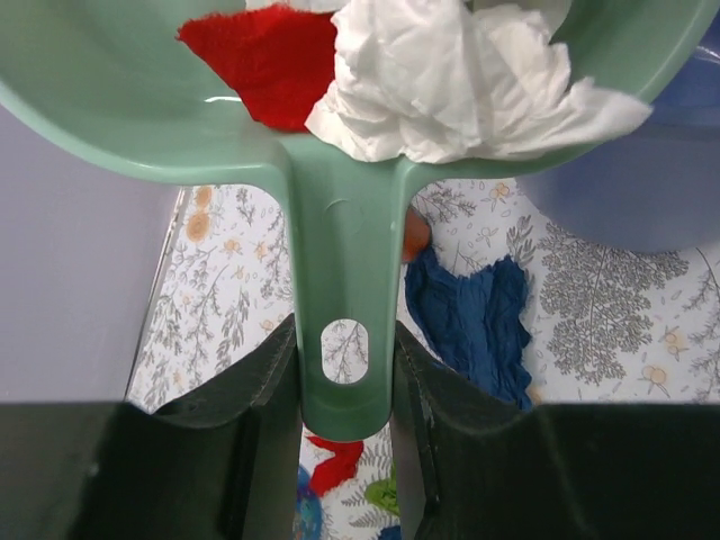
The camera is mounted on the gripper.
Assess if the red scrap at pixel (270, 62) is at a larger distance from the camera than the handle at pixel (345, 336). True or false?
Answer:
false
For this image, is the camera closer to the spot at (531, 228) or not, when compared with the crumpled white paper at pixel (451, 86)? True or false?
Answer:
false
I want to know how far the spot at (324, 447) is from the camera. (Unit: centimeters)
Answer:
43.5 cm
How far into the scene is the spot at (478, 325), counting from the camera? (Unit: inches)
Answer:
14.3 in
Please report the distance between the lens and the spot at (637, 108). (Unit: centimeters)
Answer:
7.8 cm
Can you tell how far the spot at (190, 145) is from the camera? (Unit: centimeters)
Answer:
9.4 cm
